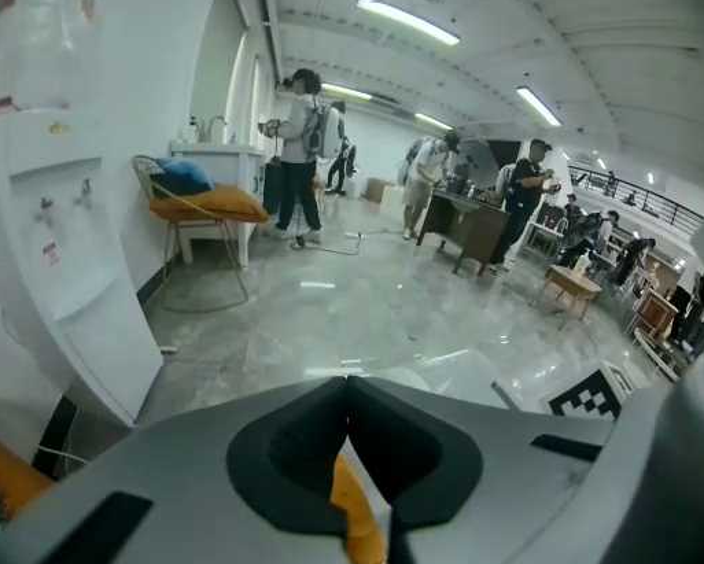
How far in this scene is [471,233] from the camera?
6.769ft

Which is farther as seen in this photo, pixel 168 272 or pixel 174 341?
pixel 168 272

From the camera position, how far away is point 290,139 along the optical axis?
5.215 ft

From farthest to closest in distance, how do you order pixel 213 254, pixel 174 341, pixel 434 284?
pixel 434 284 → pixel 213 254 → pixel 174 341

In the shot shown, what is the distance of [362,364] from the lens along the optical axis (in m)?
0.938

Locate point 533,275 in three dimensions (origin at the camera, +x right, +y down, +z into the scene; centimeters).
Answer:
(328.4, -10.1, 311.2)

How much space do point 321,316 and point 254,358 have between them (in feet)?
1.481

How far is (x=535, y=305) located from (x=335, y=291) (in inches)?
91.21

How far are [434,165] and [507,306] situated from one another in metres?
2.029

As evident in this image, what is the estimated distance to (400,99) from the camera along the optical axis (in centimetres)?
433.5

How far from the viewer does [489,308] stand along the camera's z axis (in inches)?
66.39

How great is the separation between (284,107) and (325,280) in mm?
5619

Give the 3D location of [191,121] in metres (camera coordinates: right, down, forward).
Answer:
(-1.071, -1.074, 0.954)

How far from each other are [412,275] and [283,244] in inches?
51.13

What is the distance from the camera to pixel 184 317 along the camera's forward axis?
906 mm

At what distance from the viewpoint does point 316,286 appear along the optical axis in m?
1.449

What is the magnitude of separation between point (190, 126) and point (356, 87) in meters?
5.042

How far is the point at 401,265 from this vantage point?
212.0 centimetres

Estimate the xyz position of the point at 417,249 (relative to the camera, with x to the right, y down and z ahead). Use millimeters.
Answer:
(897, -446, 2749)

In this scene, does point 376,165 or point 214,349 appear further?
point 376,165

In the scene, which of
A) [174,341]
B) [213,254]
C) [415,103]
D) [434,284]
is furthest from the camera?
[415,103]

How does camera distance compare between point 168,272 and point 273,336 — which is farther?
point 168,272

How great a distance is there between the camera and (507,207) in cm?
235.7
